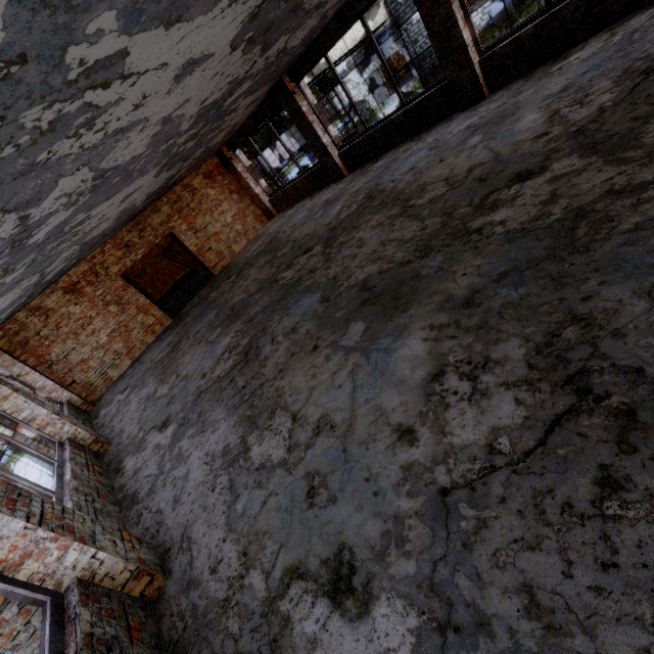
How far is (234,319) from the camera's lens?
723 centimetres

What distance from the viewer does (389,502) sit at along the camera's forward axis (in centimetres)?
216

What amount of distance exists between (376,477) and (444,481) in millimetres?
500

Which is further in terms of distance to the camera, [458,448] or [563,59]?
[563,59]

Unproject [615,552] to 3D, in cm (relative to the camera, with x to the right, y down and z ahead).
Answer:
(123, 96, 140)

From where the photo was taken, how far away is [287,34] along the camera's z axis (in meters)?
5.82

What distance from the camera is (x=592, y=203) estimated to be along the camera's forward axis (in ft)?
9.58

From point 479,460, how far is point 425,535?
21.5 inches

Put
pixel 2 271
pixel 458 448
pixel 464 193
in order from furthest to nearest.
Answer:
pixel 2 271, pixel 464 193, pixel 458 448

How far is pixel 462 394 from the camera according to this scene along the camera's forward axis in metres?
2.39

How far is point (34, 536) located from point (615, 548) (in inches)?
141

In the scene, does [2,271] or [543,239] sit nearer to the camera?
[543,239]

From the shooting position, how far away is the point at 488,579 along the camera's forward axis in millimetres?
1588

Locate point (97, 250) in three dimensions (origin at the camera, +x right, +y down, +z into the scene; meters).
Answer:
(-7.42, -2.46, 10.58)

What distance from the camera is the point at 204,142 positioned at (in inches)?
350

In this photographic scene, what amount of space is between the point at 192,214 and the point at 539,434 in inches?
523

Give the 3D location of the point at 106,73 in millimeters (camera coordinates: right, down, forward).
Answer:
(-1777, -2049, 2639)

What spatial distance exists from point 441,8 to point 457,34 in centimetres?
53

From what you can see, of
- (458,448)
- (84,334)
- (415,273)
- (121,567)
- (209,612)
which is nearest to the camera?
(458,448)

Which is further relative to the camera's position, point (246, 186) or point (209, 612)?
point (246, 186)

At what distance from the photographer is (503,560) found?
161 cm

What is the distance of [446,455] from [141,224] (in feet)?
41.1

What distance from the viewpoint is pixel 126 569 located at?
9.02 feet
